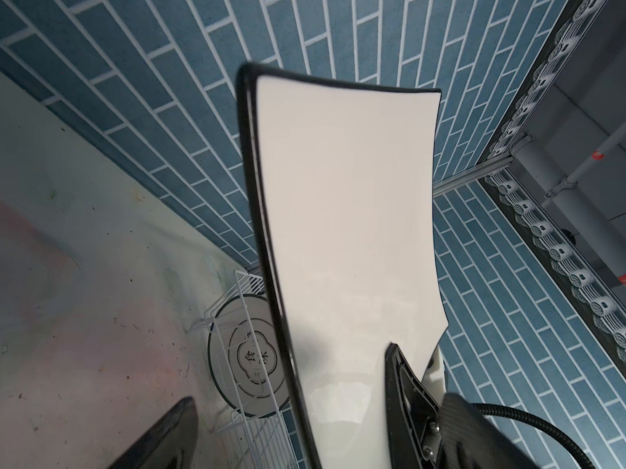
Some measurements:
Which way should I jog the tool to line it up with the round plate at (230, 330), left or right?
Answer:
left
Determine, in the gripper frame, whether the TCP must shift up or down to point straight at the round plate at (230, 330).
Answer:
down
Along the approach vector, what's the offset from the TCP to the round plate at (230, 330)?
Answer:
~294 millimetres
